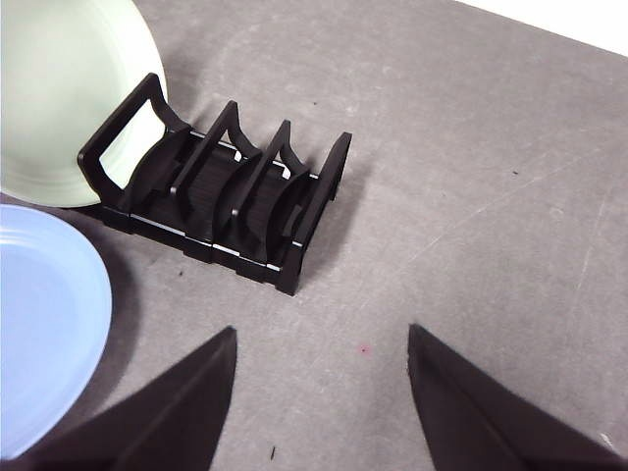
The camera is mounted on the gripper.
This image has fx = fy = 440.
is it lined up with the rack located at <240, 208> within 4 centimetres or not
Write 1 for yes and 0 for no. 0
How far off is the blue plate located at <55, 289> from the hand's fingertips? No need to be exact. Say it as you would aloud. Twenty-nine centimetres
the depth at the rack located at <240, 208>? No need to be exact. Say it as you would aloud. Thirty-one centimetres
